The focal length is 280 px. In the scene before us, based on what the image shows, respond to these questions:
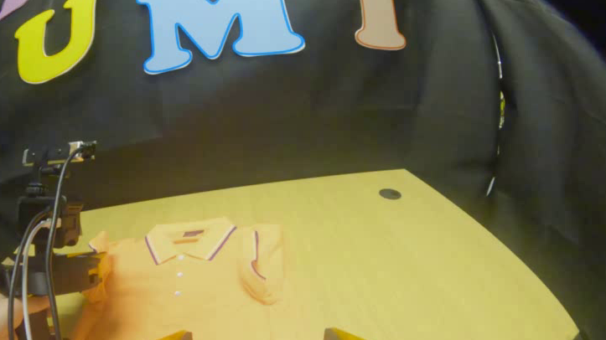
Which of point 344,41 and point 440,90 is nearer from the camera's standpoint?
point 344,41

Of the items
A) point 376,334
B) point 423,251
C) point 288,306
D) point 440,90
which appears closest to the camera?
point 376,334

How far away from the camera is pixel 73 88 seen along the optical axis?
1.451ft

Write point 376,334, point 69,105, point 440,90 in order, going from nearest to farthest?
point 376,334 → point 69,105 → point 440,90

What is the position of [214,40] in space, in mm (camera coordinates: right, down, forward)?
(-166, -326, 493)

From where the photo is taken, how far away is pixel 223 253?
1.311 feet

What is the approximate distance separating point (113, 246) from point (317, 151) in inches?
20.24

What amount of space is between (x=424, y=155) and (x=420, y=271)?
453 millimetres

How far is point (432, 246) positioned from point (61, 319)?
637 mm

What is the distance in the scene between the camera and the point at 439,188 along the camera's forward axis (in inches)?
29.43

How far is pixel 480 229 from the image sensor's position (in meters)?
0.471

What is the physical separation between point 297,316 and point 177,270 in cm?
20.7

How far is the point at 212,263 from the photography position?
37.6 cm

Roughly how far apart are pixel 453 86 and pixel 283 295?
730 millimetres

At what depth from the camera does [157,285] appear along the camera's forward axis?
0.317 m

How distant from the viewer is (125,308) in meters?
0.264

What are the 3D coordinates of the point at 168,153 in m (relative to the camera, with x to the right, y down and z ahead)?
(-0.302, -0.054, 0.563)

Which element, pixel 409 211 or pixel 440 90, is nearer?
pixel 409 211

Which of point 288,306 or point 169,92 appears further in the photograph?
point 169,92

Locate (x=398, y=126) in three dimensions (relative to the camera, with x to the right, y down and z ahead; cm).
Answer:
(25.8, -14.1, 69.0)

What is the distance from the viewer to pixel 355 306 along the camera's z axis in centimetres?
30.2

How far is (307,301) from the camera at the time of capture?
312 millimetres

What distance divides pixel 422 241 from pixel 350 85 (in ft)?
1.363
